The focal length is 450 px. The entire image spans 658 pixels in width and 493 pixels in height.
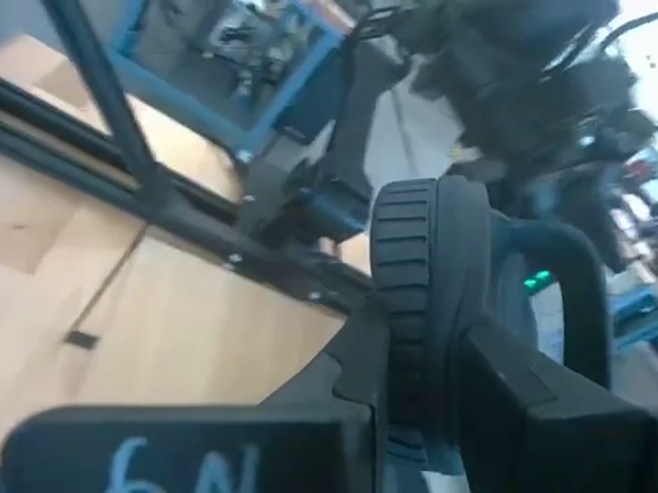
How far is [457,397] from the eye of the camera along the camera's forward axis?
0.266 ft

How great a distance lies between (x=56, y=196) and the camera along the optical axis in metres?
0.434

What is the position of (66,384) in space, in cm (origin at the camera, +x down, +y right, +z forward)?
(10.3, -19.4, 35.0)

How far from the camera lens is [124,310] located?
41.1cm

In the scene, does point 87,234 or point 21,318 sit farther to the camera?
point 87,234

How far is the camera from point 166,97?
1.310 m

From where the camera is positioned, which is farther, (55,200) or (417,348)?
(55,200)

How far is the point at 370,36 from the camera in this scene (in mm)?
577

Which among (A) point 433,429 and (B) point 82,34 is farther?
(B) point 82,34

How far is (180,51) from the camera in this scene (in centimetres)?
147.8

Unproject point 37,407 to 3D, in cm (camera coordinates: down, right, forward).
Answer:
(11.3, -20.3, 33.0)

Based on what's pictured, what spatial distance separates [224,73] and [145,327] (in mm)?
1344

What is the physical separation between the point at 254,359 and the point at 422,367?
0.401m

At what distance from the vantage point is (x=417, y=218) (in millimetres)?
97

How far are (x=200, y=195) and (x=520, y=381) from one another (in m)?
0.486

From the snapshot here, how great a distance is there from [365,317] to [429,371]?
17mm

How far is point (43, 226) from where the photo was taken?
1.342ft

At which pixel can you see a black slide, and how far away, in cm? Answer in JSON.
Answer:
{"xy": [427, 280], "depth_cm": 9.1}
